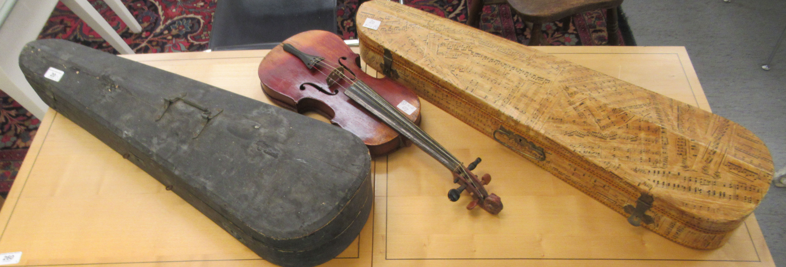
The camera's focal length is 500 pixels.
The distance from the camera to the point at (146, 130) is 0.82 meters.
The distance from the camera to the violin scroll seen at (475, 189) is 0.81 meters.
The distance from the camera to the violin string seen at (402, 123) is 0.84 meters.
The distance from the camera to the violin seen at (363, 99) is 0.87 meters.
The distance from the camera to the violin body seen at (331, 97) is 0.90 meters.
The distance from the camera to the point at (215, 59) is 1.09 meters.
